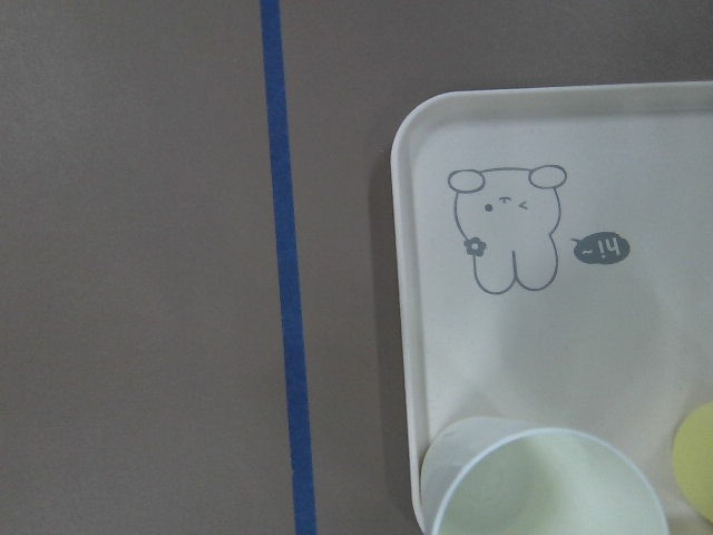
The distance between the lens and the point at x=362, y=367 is 24.8 cm.
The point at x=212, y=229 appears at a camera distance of 25.3 cm.
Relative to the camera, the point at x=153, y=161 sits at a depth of 25.5 cm.
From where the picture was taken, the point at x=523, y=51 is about 26.9 cm away.
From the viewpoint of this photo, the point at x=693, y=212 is 26.2 cm away.
